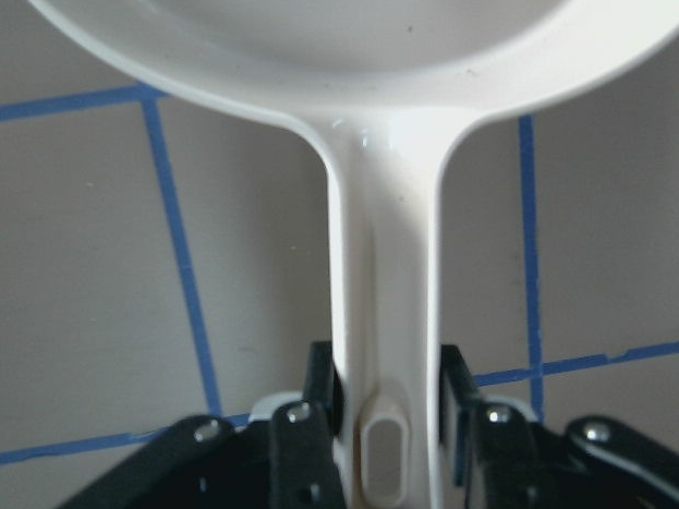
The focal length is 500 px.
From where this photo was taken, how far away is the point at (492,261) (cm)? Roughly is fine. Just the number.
35
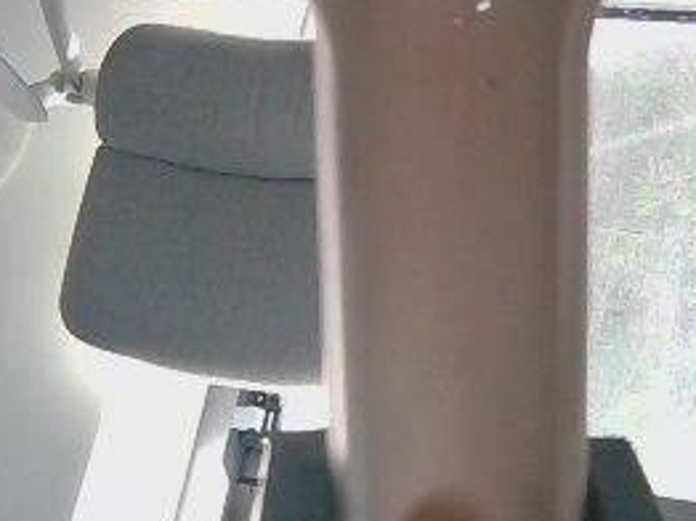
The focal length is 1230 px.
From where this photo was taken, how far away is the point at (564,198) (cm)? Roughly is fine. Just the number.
13
